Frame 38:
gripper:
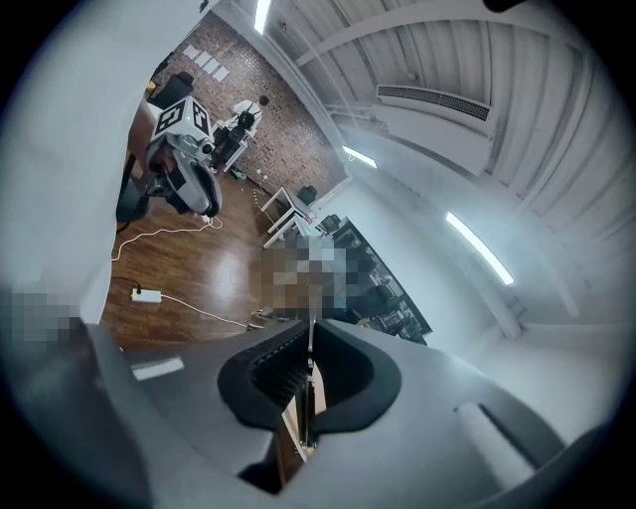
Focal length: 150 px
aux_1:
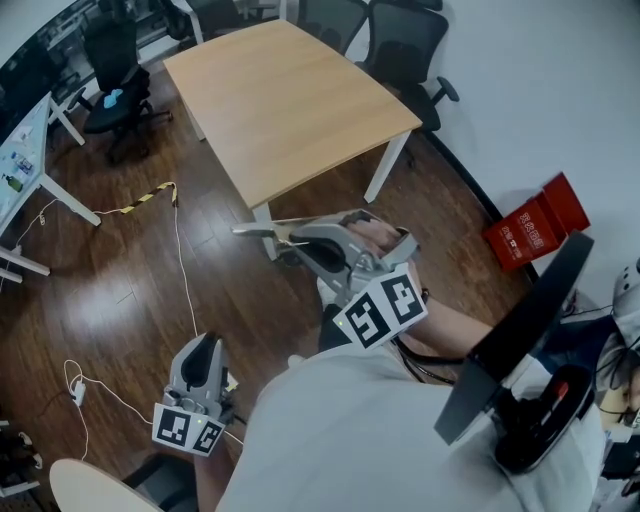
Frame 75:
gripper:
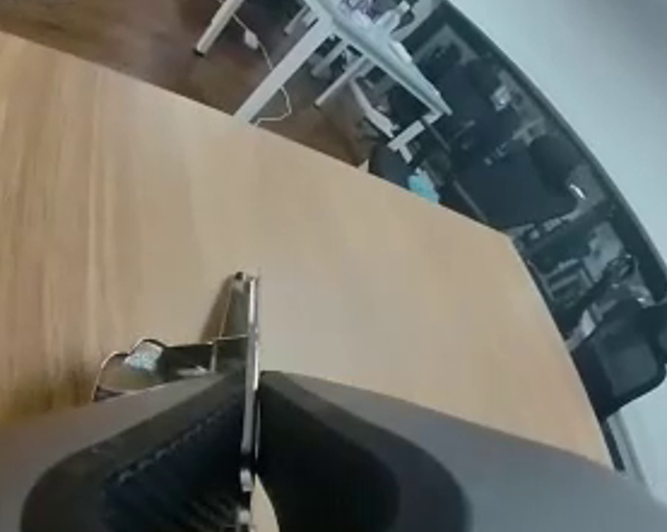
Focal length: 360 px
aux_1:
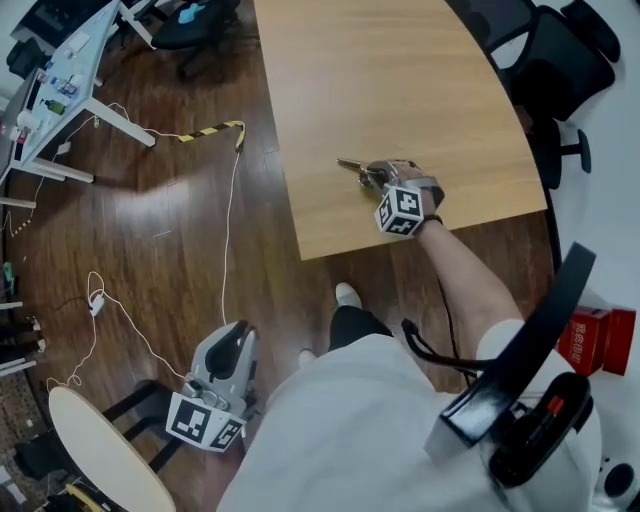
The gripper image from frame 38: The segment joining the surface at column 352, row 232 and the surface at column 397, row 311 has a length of one hundred ninety-two centimetres.
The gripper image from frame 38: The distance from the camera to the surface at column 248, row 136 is two hundred thirty-three centimetres.
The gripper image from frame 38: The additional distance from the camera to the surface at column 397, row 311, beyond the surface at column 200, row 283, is one hundred forty-four centimetres.
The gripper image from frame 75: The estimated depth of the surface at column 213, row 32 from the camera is one hundred forty-five centimetres.
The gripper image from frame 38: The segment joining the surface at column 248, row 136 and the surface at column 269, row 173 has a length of ninety-five centimetres.
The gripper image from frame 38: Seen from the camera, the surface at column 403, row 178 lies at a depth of two hundred thirty-six centimetres.
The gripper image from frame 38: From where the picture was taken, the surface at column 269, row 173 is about three hundred fourteen centimetres away.
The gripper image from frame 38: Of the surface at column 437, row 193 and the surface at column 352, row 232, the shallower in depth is the surface at column 437, row 193.
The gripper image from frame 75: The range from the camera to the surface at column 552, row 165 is one hundred twenty-seven centimetres.
